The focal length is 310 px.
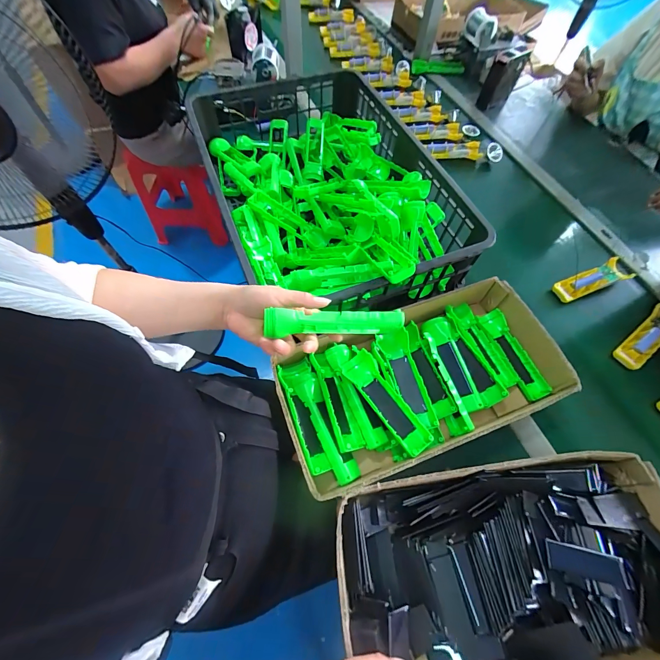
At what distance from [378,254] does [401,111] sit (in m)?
0.52

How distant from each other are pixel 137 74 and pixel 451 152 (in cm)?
84.3

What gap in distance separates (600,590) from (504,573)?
9.8 cm

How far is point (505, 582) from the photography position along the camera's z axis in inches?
14.82

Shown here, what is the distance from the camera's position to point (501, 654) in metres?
0.37

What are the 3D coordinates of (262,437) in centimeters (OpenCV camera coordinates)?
(-8.5, 13.6, 39.7)

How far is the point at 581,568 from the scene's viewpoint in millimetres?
362

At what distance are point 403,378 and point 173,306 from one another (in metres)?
0.35

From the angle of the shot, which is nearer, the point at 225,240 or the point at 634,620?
the point at 634,620

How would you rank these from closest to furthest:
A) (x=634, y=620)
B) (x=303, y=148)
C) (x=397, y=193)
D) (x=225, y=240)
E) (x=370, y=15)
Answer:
(x=634, y=620) < (x=397, y=193) < (x=303, y=148) < (x=370, y=15) < (x=225, y=240)

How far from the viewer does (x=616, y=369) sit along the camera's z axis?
0.56 meters

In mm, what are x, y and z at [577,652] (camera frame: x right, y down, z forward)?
(276, 360, 350)

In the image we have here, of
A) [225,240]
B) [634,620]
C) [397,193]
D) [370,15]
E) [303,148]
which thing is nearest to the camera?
[634,620]

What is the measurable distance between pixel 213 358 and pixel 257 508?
0.25 m

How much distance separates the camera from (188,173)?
1.38 meters

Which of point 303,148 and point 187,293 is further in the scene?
point 303,148

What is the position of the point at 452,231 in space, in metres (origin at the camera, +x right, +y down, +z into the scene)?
(0.234, -0.187, 0.599)

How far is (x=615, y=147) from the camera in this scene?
83.8 centimetres

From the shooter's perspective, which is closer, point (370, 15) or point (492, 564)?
point (492, 564)

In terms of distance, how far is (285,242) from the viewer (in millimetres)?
647

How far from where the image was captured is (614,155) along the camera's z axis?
0.86m

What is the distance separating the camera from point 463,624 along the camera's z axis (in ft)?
1.24

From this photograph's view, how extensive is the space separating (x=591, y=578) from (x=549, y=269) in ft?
2.79
